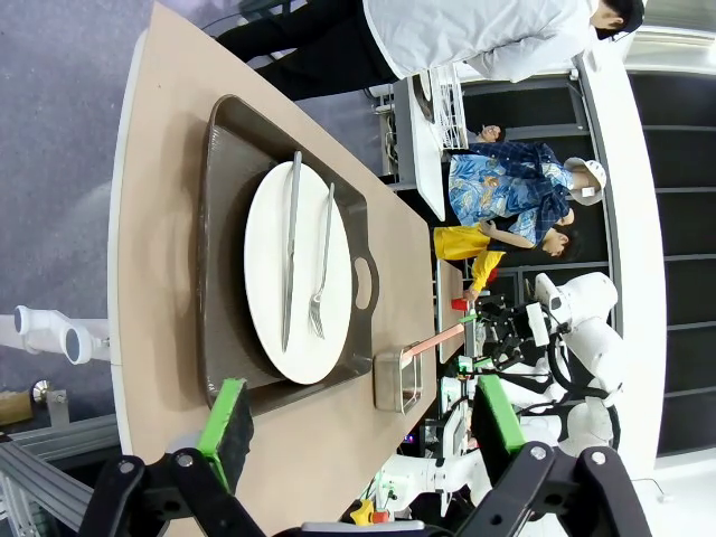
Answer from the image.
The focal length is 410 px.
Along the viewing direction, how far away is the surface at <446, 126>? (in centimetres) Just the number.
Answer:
186.1
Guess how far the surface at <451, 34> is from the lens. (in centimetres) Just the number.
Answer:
102.8
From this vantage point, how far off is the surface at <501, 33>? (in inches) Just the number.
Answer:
38.4
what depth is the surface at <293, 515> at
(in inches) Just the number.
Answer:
16.9
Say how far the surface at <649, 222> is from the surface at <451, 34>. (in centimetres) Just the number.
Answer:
401.6
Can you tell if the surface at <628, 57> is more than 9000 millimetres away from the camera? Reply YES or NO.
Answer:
NO.
